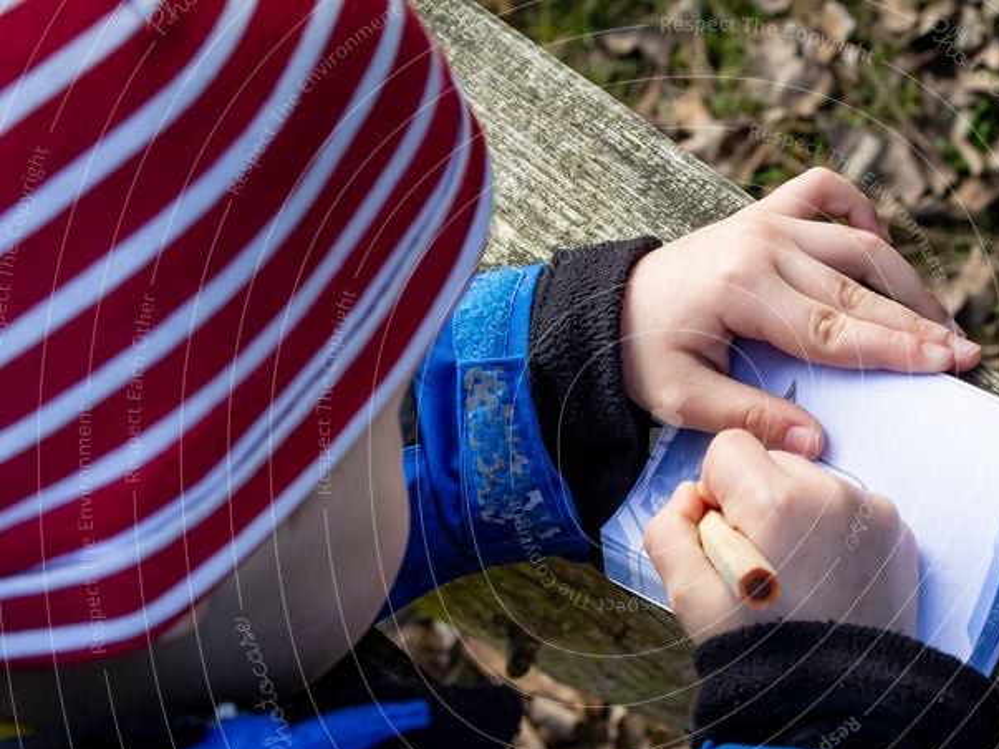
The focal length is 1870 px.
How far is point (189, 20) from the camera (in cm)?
43.2
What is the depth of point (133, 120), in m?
0.425
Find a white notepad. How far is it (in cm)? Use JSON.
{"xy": [931, 478], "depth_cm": 55.2}
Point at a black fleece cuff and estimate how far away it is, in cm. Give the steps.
Pixel: (854, 701)
Edges: (694, 662), (996, 734)
Size in the image = sqrt((996 - 694)^2 + (734 - 662)^2) = 310 px
Actual size: about 8.8 cm
Distance = focal length * actual size / size in the image = 1870 * 8.8 / 310 = 53.1 cm
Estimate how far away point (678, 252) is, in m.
0.593
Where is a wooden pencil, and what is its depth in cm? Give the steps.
Pixel: (738, 562)
Edges: (703, 516), (771, 605)
Size in the image = sqrt((771 - 703)^2 + (605 - 516)^2) = 112 px
Actual size: about 3.3 cm
Distance = focal length * actual size / size in the image = 1870 * 3.3 / 112 = 55.1 cm
